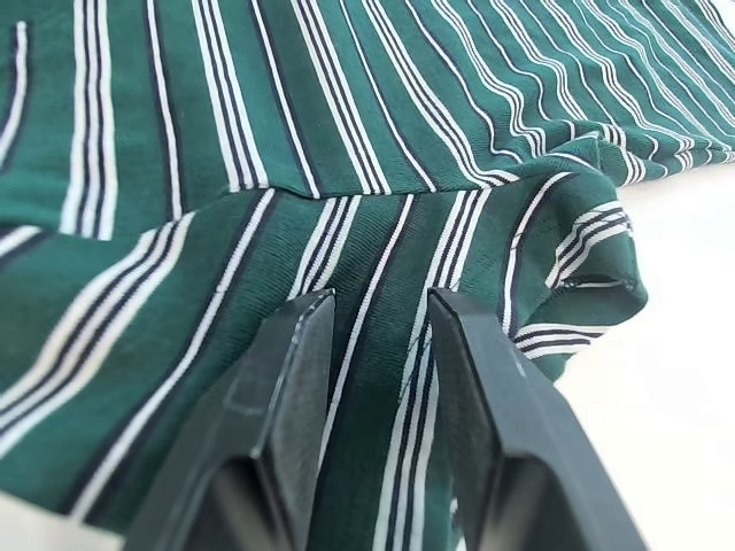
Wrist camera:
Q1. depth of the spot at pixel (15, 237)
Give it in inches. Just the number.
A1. 3.3

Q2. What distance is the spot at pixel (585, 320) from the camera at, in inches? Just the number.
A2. 4.0

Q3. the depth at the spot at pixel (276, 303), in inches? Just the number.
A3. 3.5

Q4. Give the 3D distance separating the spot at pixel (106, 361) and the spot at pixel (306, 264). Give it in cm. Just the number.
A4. 4.9

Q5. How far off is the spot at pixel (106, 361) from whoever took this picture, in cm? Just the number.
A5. 7.2

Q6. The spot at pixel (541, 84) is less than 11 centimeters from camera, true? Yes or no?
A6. no

